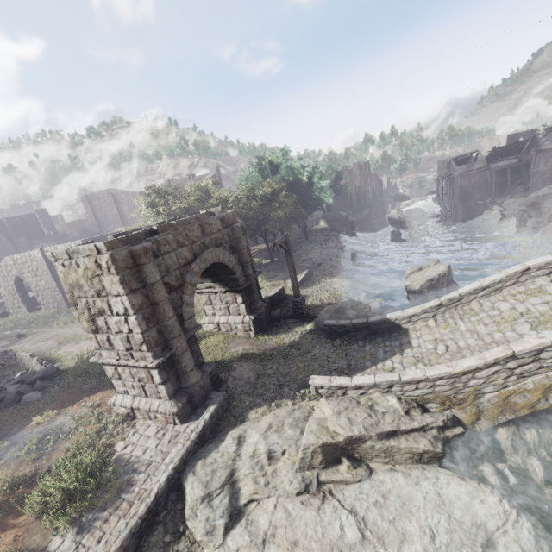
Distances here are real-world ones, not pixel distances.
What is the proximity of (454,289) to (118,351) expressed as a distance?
18586 millimetres

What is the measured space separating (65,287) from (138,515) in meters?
6.49

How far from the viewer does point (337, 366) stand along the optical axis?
10.5 m

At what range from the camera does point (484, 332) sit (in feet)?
29.1

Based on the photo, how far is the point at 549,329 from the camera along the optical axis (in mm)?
7531

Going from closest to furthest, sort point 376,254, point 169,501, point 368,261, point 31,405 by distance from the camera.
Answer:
point 169,501
point 31,405
point 368,261
point 376,254

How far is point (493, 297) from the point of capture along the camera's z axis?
10.0 m

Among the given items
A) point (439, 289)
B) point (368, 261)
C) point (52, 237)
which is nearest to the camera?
point (439, 289)

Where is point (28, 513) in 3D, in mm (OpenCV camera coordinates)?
(-6061, 5808, 6746)

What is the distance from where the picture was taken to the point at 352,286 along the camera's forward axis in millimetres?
21578

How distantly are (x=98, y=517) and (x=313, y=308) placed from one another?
12931 millimetres

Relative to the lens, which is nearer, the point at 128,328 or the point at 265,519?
the point at 265,519

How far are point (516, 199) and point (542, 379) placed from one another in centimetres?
4725

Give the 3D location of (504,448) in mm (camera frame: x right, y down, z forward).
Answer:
(6644, 4992, 8008)

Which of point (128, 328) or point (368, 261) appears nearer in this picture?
point (128, 328)

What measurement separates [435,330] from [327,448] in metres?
6.12

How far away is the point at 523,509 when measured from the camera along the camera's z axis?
6250 mm

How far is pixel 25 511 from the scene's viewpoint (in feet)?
22.8

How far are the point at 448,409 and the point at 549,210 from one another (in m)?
33.0

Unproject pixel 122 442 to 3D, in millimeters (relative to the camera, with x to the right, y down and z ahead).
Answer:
(-4820, 5198, 8641)

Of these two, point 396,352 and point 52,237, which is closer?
point 396,352

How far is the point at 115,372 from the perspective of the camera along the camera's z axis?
9367 millimetres

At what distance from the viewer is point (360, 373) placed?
10.0 m
